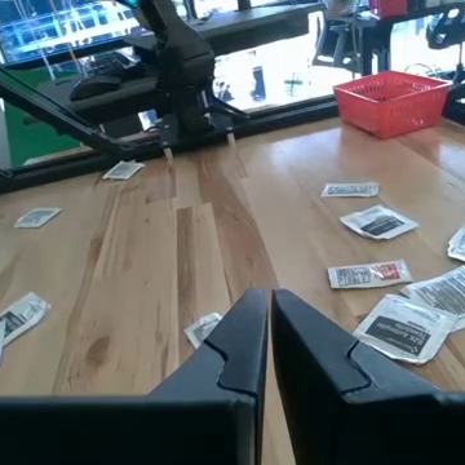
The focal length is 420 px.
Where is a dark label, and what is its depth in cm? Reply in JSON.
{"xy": [389, 330], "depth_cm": 28.5}
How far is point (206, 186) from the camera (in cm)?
56.4
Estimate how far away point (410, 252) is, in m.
0.357
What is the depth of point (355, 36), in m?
2.344
